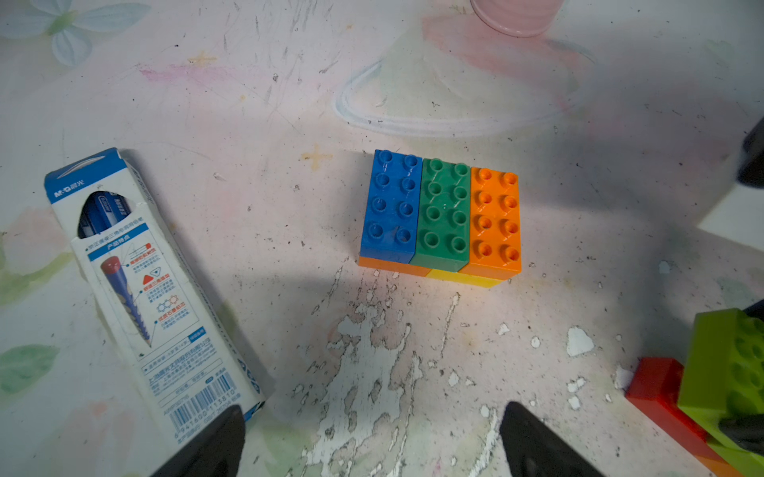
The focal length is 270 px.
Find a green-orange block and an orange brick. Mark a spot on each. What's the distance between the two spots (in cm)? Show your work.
Green-orange block: pixel (441, 252), depth ≈ 15.6 cm
Orange brick: pixel (494, 201), depth ≈ 17.0 cm
Offset across the image ≈ 4.8 cm
Depth offset = 17.0 - 15.6 = 1.4 cm
Total distance = √(offset across the image² + depth offset²) = √(4.8² + 1.4²) = 5.0 cm
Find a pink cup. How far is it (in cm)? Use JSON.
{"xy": [513, 17], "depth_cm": 26.0}
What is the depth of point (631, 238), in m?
0.214
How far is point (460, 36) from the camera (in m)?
0.269
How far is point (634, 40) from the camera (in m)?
0.288
